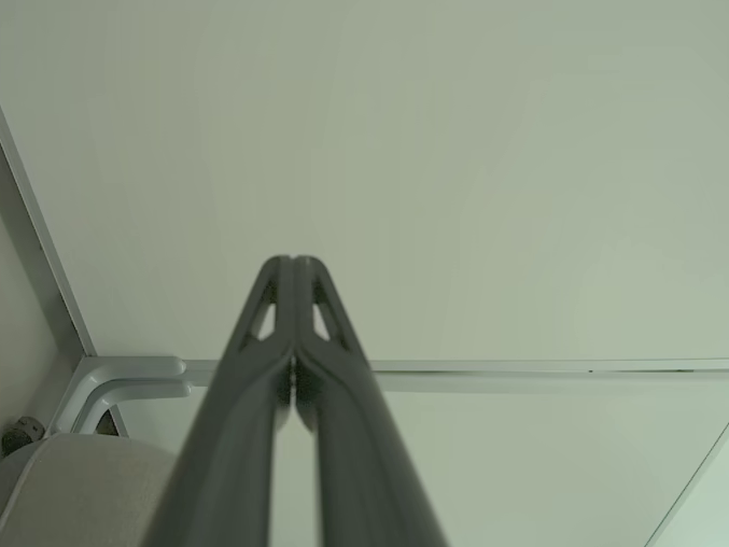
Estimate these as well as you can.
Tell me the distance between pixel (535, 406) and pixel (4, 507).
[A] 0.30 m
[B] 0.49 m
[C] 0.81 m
[C]
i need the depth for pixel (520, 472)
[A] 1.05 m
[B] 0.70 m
[A]
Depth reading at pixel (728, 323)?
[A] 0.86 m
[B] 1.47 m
[A]
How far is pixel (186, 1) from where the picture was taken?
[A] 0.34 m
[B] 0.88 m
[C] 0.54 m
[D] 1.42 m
[C]
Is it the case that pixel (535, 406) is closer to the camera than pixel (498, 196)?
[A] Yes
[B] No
[B]
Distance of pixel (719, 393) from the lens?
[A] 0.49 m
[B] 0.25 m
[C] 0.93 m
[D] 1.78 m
[C]
